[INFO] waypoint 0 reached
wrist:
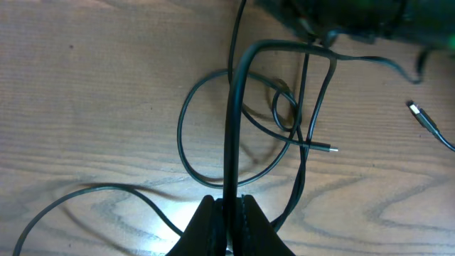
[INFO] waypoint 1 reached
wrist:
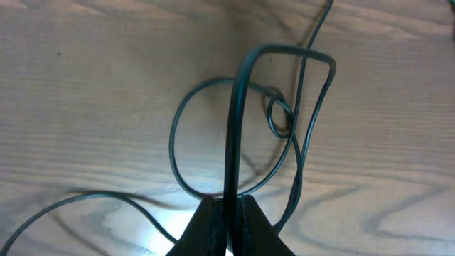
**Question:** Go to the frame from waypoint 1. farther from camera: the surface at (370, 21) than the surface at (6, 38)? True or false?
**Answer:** True.

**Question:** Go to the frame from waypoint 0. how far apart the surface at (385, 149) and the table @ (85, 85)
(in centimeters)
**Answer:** 34.8

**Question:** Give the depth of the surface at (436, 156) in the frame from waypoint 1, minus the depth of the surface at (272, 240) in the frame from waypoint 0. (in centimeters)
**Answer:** 21.3

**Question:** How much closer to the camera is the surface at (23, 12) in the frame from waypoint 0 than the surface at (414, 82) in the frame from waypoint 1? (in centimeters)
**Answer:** 3.7

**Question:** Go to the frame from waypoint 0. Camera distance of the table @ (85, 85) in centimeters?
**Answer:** 24.2

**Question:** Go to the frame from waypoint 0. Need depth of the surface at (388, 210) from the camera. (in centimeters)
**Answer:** 27.3

